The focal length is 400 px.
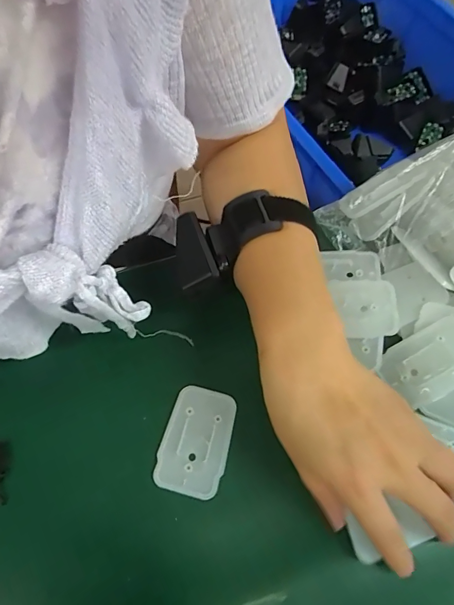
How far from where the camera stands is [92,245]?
0.193 m

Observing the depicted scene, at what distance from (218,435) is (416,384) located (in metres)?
0.146

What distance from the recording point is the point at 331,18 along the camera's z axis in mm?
697

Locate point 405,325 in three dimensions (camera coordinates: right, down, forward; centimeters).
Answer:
(12.9, 1.7, 28.8)

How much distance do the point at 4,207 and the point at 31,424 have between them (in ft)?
0.606

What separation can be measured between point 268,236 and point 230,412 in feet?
0.413

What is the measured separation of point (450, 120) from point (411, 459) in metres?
0.634

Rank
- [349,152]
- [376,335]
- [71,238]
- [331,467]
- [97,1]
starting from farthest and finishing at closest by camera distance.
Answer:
[349,152] → [376,335] → [331,467] → [71,238] → [97,1]

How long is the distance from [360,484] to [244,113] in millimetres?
235

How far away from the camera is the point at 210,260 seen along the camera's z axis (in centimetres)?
26.9

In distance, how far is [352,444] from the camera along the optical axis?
0.691ft

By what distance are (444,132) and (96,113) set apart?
2.185ft

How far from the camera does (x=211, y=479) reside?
0.873 feet

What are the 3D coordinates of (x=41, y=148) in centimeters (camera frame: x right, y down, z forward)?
(-8.0, -6.6, 17.2)

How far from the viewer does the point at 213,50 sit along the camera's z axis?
0.221 metres

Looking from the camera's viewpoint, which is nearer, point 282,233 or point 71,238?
point 71,238

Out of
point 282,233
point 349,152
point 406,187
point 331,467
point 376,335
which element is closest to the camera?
point 331,467

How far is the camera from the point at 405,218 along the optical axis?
1.024 feet

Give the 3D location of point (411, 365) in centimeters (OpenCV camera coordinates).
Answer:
(13.2, 4.5, 28.5)

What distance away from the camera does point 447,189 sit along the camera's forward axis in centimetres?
29.9

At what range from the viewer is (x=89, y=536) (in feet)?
0.911

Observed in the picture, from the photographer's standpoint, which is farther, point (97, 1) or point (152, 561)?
point (152, 561)

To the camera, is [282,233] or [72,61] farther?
[282,233]
